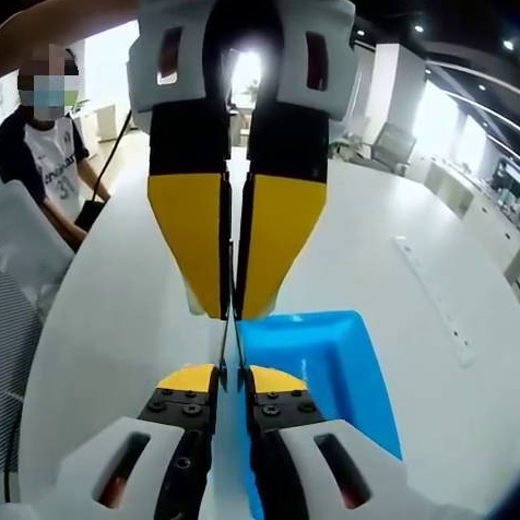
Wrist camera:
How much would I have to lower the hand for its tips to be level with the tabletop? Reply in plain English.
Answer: The tips are 0.083 m up.
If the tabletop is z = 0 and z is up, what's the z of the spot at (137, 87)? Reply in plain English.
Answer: It's 0.215 m up.
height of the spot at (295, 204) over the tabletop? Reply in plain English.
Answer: Its height is 0.185 m.
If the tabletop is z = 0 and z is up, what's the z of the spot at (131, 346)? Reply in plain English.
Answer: Its height is 0.000 m.
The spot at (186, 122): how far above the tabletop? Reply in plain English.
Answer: It's 0.203 m up.
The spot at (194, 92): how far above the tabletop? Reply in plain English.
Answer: It's 0.212 m up.
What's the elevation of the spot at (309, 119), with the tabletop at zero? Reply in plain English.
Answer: It's 0.207 m up.
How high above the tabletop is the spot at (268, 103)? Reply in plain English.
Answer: Its height is 0.210 m.
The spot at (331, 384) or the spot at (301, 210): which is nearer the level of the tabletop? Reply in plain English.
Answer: It's the spot at (331, 384).
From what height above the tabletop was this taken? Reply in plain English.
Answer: The camera is at 0.215 m.
